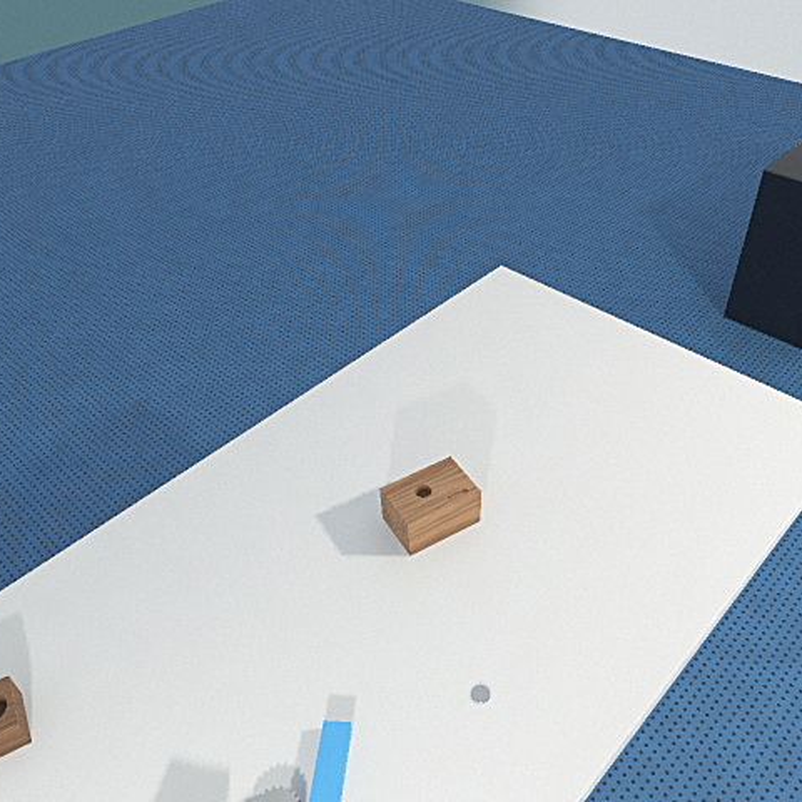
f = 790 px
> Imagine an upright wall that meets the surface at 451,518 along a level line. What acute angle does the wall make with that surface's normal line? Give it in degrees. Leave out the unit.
90
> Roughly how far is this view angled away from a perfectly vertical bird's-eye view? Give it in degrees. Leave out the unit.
48
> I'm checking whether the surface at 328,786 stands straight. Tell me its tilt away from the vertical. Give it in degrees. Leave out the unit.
90
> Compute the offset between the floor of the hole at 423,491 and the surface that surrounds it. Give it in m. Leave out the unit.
0.014
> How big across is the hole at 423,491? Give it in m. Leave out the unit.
0.019
